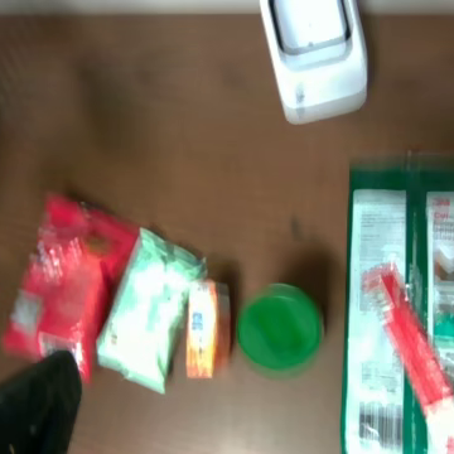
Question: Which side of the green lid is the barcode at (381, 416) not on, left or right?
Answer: left

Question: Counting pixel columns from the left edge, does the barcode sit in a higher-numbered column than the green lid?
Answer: yes

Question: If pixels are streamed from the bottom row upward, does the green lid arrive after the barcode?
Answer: yes

